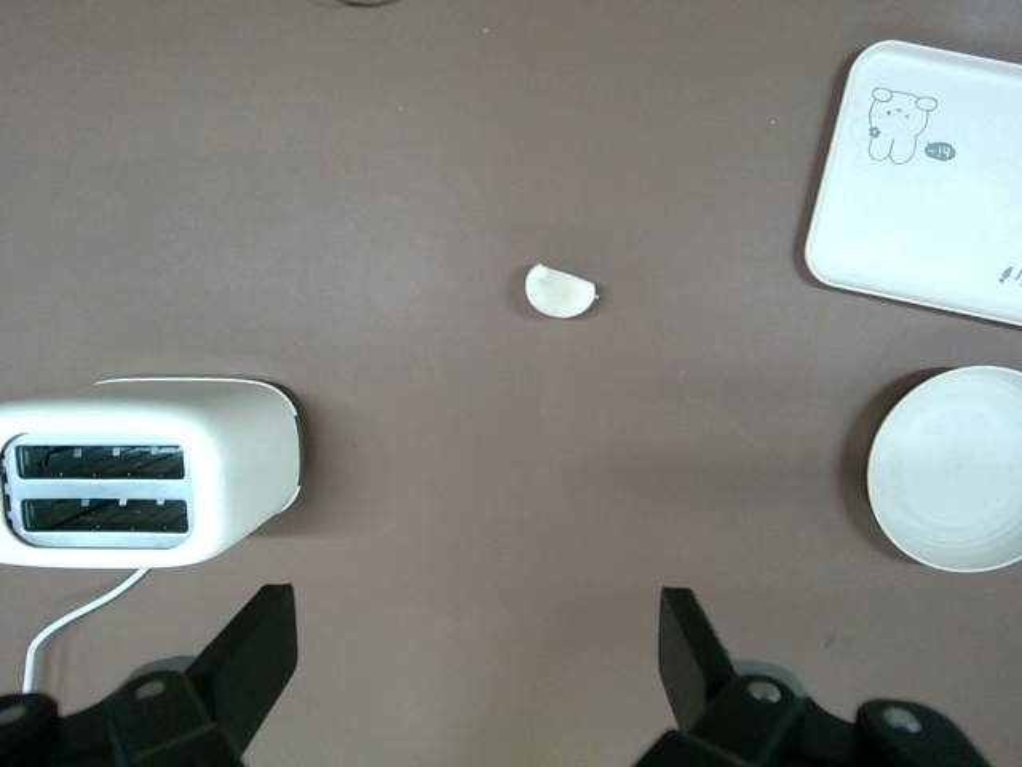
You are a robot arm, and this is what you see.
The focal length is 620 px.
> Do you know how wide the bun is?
4.0cm
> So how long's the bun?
6.4cm
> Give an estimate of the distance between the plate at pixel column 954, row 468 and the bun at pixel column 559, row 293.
42.6cm
